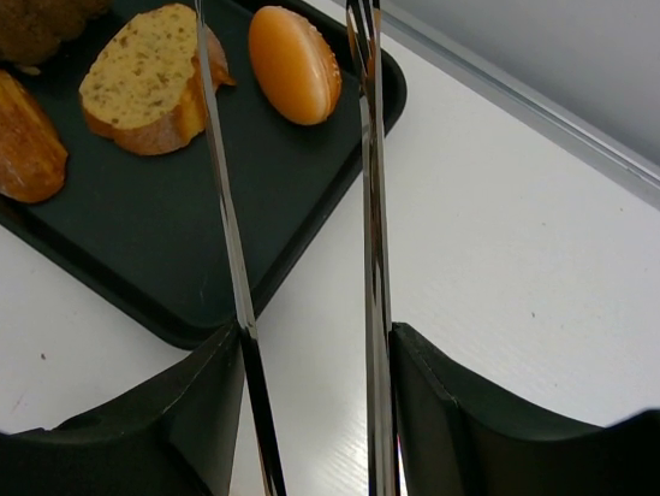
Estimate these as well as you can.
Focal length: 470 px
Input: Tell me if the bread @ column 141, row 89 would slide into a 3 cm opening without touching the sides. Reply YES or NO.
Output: NO
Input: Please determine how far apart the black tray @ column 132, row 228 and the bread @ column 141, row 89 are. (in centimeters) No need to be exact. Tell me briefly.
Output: Around 9 cm.
